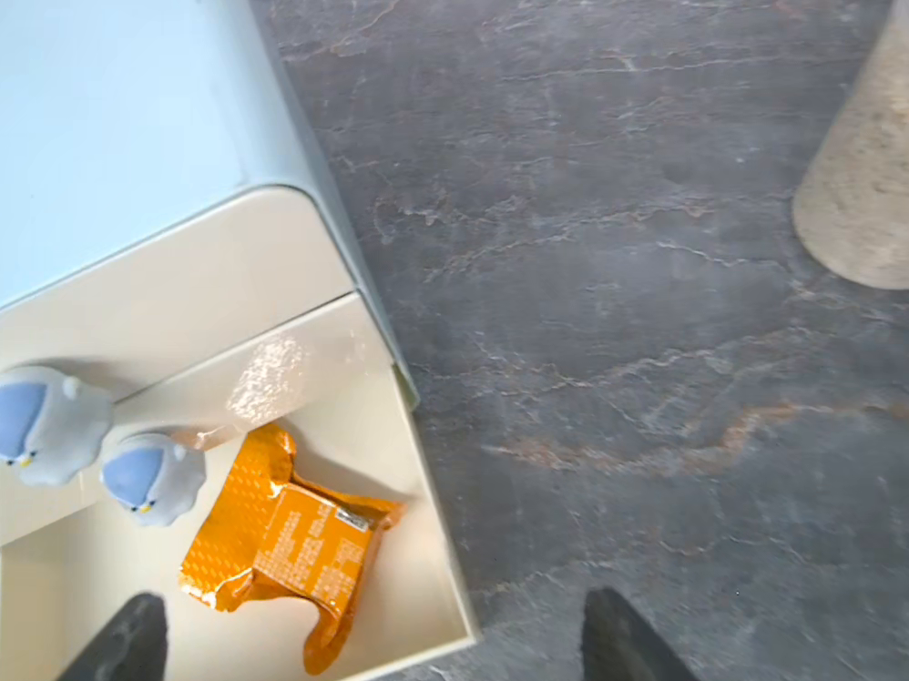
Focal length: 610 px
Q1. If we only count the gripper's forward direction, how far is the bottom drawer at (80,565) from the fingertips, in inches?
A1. 4.7 inches

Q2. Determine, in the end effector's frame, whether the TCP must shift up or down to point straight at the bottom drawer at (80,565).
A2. down

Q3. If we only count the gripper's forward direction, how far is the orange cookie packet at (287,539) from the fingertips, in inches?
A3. 4.2 inches

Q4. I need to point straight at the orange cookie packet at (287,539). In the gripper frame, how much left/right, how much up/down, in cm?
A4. left by 3.6 centimeters, then down by 10.9 centimeters

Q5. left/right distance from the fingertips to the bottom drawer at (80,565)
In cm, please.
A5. left by 13.0 centimeters

